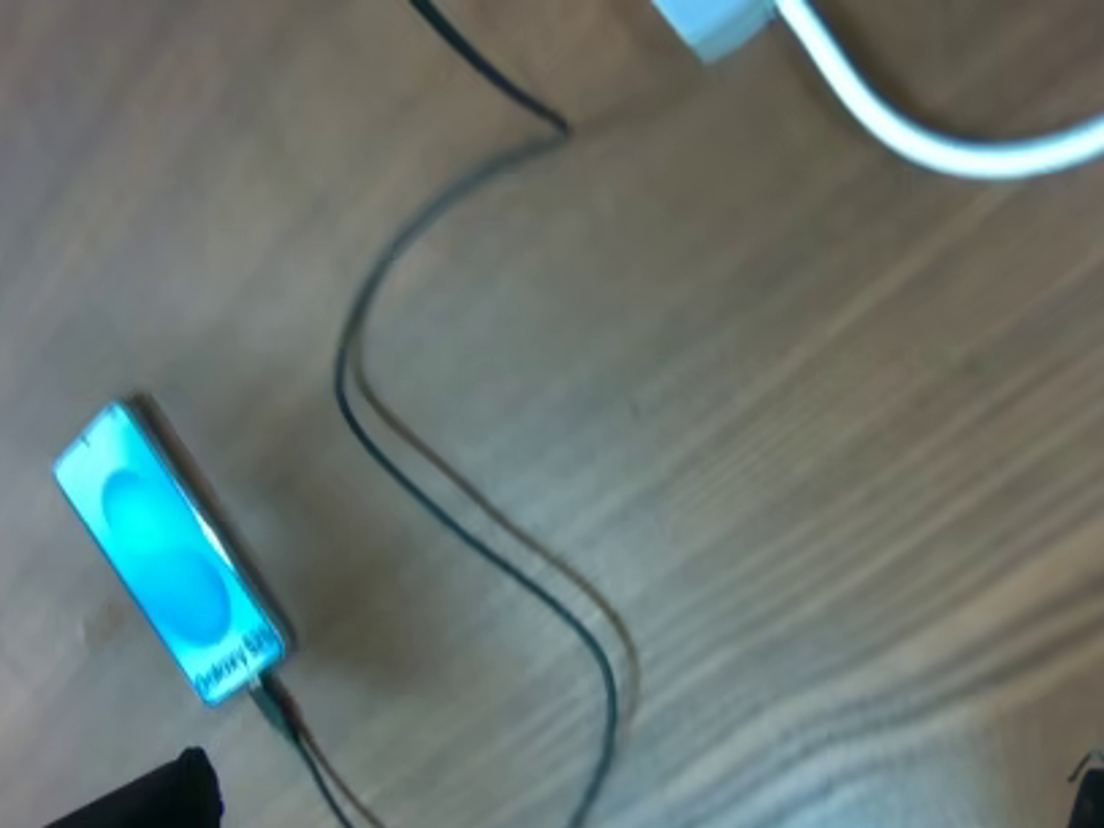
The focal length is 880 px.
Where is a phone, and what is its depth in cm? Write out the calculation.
Pixel: (126, 473)
Edge pixels: (92, 423), (254, 676)
Size in the image = sqrt((254 - 92)^2 + (676 - 423)^2) = 300 px
Real size ≈ 14.4 cm
Depth = focal length * real size / size in the image = 880 * 14.4 / 300 = 42.2 cm
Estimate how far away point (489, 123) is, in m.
0.33
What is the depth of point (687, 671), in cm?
35.2
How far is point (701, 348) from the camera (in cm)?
32.3
